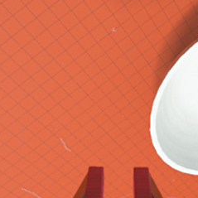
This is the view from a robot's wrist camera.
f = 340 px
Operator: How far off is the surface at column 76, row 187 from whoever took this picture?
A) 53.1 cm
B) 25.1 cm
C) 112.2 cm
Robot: B)
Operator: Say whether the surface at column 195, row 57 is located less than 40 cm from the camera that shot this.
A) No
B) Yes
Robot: B)
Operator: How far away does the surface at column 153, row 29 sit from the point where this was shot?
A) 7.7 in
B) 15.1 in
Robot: A)
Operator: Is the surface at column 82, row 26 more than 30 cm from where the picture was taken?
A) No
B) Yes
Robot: A)
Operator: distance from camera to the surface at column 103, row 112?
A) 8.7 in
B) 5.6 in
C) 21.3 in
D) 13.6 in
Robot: A)
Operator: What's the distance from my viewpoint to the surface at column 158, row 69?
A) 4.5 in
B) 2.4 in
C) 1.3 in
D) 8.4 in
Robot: D)
